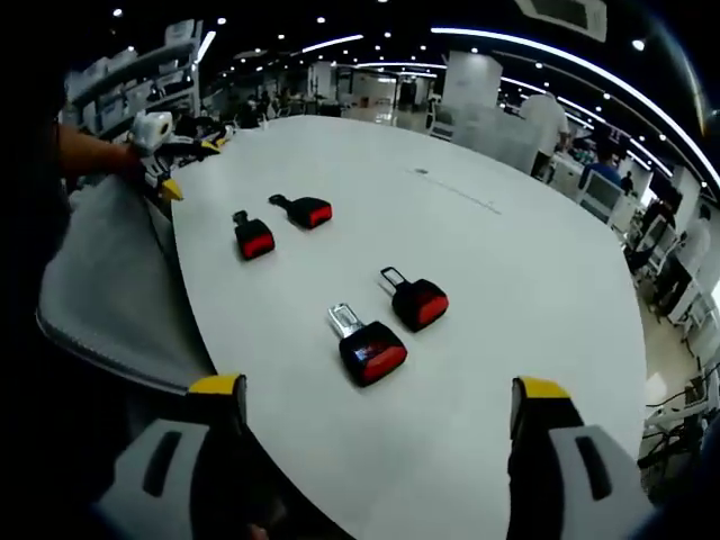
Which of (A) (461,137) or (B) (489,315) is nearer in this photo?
(B) (489,315)

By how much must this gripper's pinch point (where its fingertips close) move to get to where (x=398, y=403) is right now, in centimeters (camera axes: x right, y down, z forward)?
(2.4, 5.0, 6.2)

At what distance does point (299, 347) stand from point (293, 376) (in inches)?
1.25

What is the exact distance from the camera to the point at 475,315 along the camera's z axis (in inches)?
10.37

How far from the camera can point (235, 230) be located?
309mm

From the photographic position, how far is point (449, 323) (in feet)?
0.831

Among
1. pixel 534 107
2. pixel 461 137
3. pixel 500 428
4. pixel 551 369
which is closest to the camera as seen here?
pixel 500 428

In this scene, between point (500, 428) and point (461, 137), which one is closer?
point (500, 428)

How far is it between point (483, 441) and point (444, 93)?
208.84 inches

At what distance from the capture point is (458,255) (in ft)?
1.123

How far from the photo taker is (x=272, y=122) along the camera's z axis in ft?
4.448

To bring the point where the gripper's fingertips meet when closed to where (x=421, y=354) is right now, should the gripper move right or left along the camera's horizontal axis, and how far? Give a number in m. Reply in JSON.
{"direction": "right", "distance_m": 0.050}

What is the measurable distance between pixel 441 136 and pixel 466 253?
2.690 m

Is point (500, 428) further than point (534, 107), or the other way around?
point (534, 107)

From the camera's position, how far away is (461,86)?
10.698ft

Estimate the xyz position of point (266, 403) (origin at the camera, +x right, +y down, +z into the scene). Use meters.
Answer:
(-0.089, 0.112, 0.175)

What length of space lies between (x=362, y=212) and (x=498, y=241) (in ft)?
0.837

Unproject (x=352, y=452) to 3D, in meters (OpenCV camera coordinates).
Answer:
(-0.012, 0.142, 0.153)

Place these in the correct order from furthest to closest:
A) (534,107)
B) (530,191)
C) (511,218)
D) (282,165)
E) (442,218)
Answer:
(534,107), (530,191), (282,165), (511,218), (442,218)

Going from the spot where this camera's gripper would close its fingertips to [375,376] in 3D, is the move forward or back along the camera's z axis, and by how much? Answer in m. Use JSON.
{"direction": "forward", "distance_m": 0.065}

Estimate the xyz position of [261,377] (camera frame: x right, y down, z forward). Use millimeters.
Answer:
(-98, 94, 192)

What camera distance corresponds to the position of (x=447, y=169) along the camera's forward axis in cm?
66.2

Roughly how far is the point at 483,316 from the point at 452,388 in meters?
0.104

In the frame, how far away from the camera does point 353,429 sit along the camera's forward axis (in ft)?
0.552

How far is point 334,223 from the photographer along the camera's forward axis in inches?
14.99

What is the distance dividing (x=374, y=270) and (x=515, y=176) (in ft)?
2.795

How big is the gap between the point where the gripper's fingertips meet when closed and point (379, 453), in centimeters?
8.7
